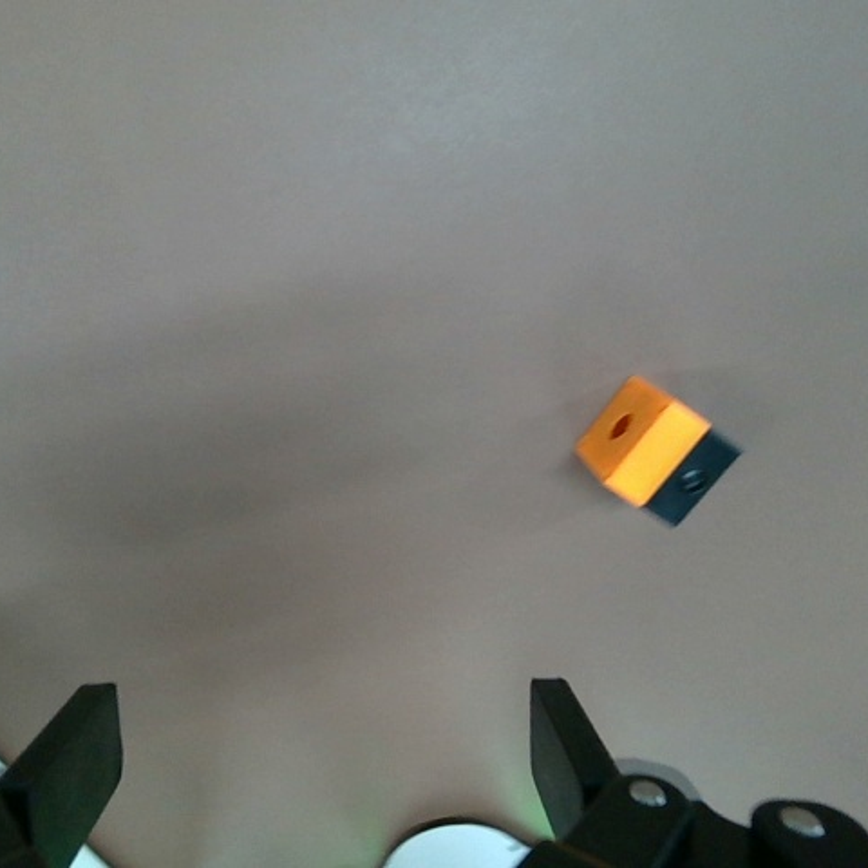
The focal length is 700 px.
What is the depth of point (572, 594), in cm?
58.6
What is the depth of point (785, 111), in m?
0.467
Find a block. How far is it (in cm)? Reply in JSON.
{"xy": [650, 447], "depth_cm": 46.5}
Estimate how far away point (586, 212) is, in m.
0.486
